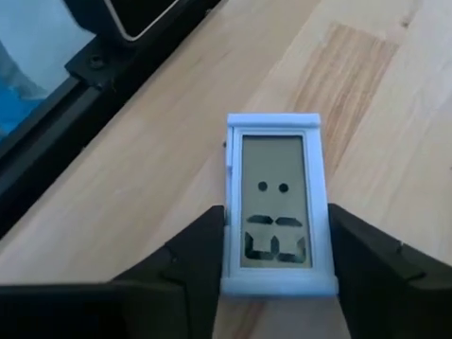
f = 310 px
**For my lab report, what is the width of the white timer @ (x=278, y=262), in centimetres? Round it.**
Approximately 3 centimetres.

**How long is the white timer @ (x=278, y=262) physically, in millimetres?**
Roughly 61 millimetres at its longest.

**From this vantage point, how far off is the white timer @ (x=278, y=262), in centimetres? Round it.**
Around 9 centimetres.

